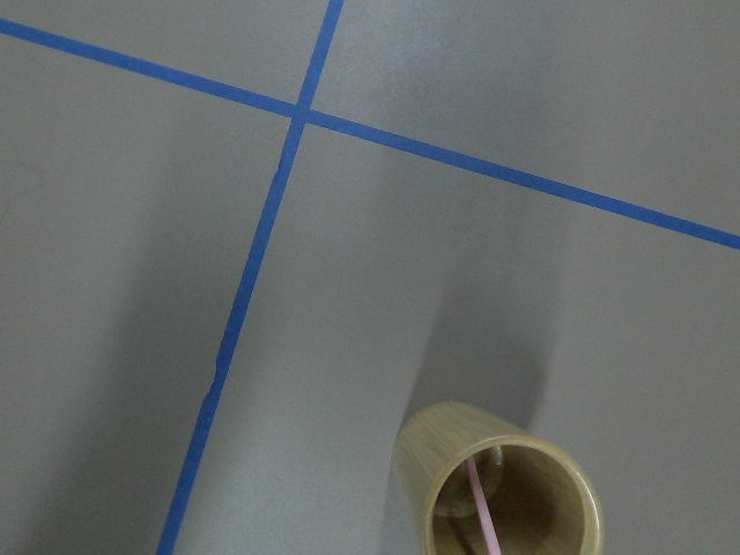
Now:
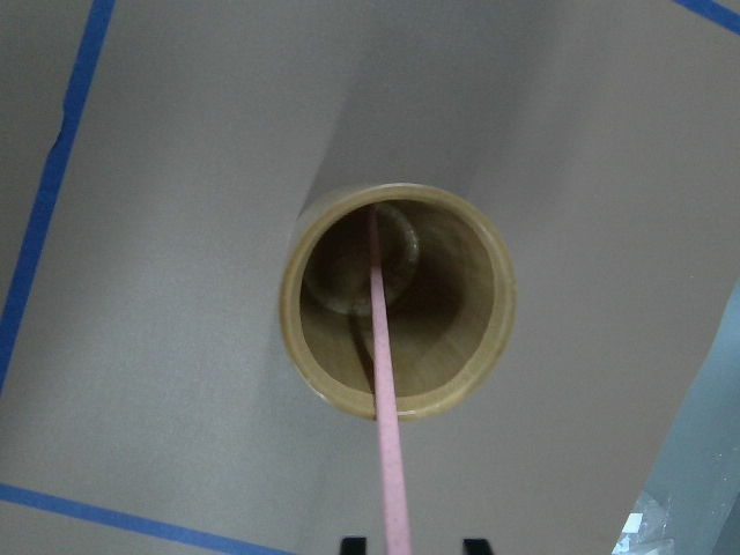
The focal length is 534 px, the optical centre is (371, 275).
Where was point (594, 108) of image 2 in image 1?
[631, 320]
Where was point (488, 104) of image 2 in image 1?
[543, 326]
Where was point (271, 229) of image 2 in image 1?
[377, 445]
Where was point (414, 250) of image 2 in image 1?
[499, 454]
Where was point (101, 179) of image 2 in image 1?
[242, 416]
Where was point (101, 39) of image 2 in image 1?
[244, 310]
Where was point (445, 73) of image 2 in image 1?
[505, 306]
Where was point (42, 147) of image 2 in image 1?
[199, 395]
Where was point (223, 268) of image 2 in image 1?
[339, 482]
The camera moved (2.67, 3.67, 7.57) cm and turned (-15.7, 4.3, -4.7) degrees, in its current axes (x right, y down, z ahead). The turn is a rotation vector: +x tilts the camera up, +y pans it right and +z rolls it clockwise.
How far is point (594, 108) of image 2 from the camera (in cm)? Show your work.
Match in image 1: (631, 320)
Lens distortion: small
With the camera's turn undone = (631, 320) rotated by (15.7, -4.3, 4.7) degrees = (587, 193)
Disparity in y = 193 - 108 = 85 px
Pixels from centre = 193 - 275 = -82 px
Depth = (focal length * move down - pixels from centre * move ahead) / disparity = (534 * 3.67 - (-82) * 7.57) / 85 = (1959.78 - (-620.74)) / 85 = 2580.52 / 85 = 30.4 cm
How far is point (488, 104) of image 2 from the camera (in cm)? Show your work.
Match in image 1: (543, 326)
Lens distortion: small
With the camera's turn undone = (543, 326) rotated by (15.7, -4.3, 4.7) degrees = (502, 191)
Disparity in y = 191 - 104 = 87 px
Pixels from centre = 191 - 275 = -84 px
Depth = (focal length * move down - pixels from centre * move ahead) / disparity = (534 * 3.67 - (-84) * 7.57) / 87 = (1959.78 - (-635.88)) / 87 = 2595.66 / 87 = 29.8 cm
